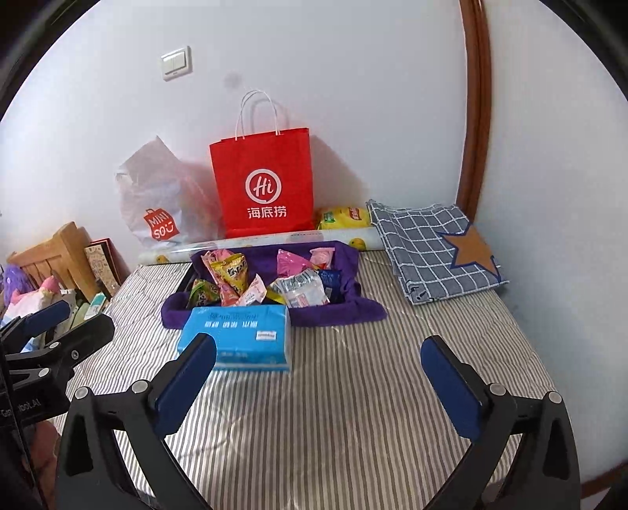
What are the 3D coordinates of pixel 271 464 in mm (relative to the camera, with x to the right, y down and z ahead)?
(-55, 222, 203)

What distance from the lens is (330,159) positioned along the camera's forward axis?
1.922 ft

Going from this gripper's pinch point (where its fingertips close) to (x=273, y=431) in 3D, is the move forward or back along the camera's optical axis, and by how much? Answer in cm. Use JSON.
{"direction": "forward", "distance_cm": 11.0}

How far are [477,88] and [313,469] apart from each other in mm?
844

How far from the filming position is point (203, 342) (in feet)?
0.316

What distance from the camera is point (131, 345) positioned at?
33.3 centimetres

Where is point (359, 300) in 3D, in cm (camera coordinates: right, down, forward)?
(6.4, 5.2, 37.9)

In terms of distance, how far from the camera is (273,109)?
19.39 inches

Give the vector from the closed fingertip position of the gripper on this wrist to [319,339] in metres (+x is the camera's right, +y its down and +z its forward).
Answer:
(-0.001, 0.073, 0.232)

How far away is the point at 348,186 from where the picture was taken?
2.080ft

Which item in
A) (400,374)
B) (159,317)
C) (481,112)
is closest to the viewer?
(400,374)

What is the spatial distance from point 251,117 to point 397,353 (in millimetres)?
599

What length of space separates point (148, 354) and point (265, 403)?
0.760 feet

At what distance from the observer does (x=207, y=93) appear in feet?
1.451

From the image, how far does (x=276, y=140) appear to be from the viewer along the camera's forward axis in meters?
0.450

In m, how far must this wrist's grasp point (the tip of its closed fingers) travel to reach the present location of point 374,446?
0.203

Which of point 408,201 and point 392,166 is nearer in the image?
point 392,166

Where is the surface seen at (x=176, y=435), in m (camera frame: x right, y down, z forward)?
(-0.187, 0.219, 0.217)

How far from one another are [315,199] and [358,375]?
489 millimetres

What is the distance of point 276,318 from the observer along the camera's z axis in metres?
0.321

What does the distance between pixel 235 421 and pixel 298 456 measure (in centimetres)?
9.1

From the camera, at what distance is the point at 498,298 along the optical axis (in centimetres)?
40.5

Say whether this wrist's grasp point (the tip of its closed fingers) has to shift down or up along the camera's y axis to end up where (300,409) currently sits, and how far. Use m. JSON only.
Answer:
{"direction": "down", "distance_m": 0.140}

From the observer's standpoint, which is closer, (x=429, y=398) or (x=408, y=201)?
(x=429, y=398)

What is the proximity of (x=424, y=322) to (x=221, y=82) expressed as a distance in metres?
0.689

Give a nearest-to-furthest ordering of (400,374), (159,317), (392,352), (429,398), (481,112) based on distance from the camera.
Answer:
(429,398) < (400,374) < (392,352) < (159,317) < (481,112)
